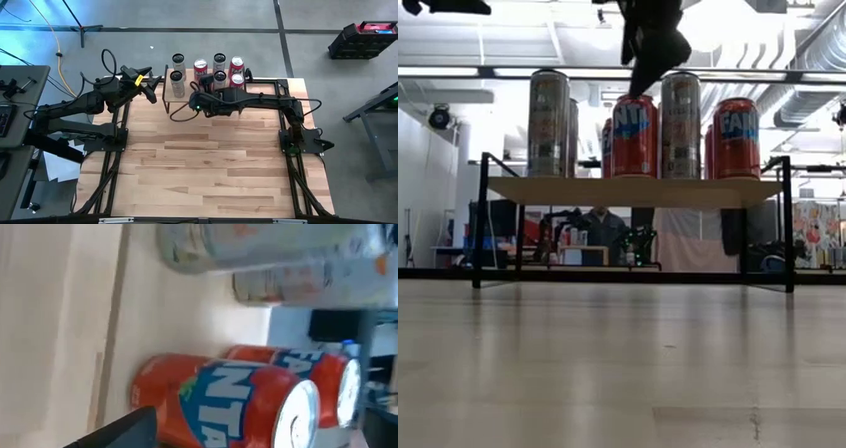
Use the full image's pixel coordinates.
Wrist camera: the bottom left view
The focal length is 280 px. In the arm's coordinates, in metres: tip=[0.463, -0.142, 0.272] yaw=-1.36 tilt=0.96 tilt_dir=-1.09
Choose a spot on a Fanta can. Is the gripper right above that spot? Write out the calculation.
Fanta can: pixel (235, 417)
Where the gripper would land: (24, 364)
Gap right in the picture ≈ 0.018 m
Gap up in the picture ≈ -0.011 m
Picture right, in the arm's axes = (cos(yaw), sin(yaw)) = (cos(-1.36), sin(-1.36)) = (0.209, -0.978)
Picture up, in the arm's axes = (-sin(yaw), cos(yaw)) = (0.978, 0.209)
Move = gap right × picture right + gap up × picture up = 0.018 × (0.209, -0.978) + (-0.011) × (0.978, 0.209) = (-0.007, -0.020) m
New position = tip + move = (0.463, -0.142) + (-0.007, -0.020) = (0.456, -0.162) m
Length of the move = √((-0.007)² + (-0.020)²) = 0.021 m
Lined up (within 0.02 m)? 0.021 ≥ 0.02, so no
